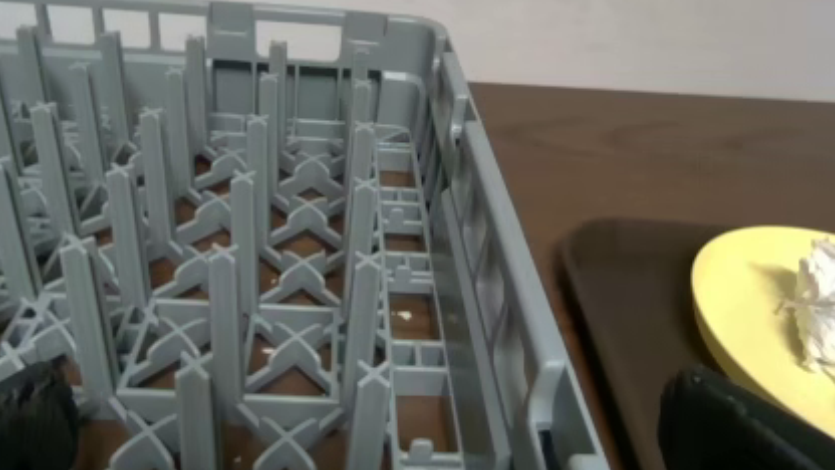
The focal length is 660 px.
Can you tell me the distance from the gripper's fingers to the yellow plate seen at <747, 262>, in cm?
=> approximately 37.4 cm
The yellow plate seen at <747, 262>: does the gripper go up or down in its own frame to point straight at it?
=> down
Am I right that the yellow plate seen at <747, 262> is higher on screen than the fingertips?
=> yes
